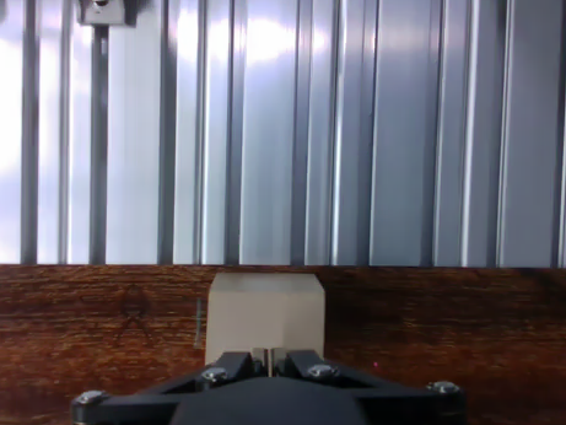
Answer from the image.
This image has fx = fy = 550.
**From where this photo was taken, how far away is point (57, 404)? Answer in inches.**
13.1 inches.

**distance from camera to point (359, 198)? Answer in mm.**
339 millimeters.

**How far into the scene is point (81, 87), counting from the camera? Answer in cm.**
32.9 centimeters.

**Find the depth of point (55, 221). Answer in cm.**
33.1 centimeters.

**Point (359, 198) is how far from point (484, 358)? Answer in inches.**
4.9 inches.

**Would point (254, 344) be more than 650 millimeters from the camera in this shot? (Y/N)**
N.

